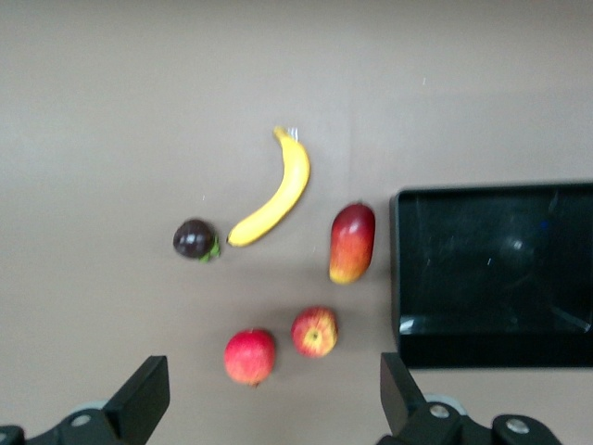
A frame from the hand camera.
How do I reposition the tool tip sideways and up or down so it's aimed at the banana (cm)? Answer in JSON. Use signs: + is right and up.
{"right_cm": -5.9, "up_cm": 2.9}
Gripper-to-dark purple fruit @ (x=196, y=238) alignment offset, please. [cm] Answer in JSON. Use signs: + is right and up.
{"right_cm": -13.9, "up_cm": 1.3}
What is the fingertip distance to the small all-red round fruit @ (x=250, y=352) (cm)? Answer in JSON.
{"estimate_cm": 38.2}
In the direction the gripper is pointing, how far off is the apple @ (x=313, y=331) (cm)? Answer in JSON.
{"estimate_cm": 34.0}
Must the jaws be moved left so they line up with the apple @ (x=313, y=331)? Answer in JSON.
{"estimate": false}
